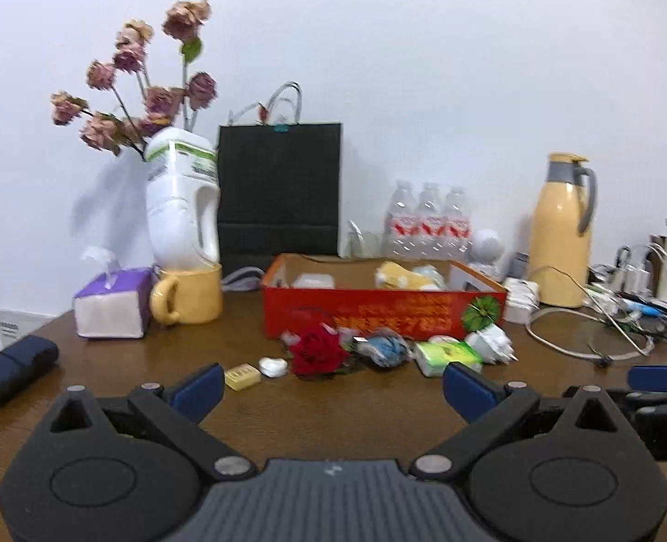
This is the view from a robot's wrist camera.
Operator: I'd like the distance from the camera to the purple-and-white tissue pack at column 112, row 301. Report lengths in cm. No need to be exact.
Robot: around 37 centimetres
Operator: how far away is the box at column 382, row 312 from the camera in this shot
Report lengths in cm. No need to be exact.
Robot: around 42 centimetres
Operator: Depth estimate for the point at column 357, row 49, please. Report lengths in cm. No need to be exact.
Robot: around 67 centimetres
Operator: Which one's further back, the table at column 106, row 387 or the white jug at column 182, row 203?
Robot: the white jug
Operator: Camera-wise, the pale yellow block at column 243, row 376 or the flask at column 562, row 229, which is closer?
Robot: the pale yellow block
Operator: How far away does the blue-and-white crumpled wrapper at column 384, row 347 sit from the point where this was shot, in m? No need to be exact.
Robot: around 0.36 metres
